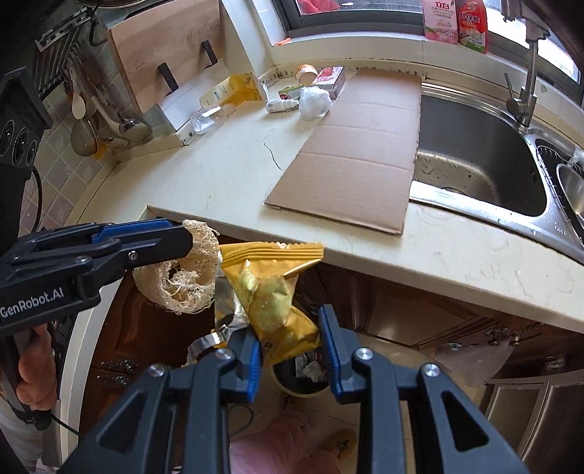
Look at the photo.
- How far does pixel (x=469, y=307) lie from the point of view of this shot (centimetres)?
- 23.5 cm
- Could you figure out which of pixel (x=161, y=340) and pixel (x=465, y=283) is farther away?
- Pixel (x=161, y=340)
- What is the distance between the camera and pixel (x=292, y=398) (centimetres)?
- 76.2 cm
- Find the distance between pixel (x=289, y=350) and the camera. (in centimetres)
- 9.1 cm
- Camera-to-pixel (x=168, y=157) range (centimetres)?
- 49.5 cm
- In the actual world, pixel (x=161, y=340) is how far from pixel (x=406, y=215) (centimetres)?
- 64.1 cm
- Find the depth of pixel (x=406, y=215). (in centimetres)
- 22.8 cm
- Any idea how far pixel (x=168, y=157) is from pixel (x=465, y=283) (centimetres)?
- 63.4 cm
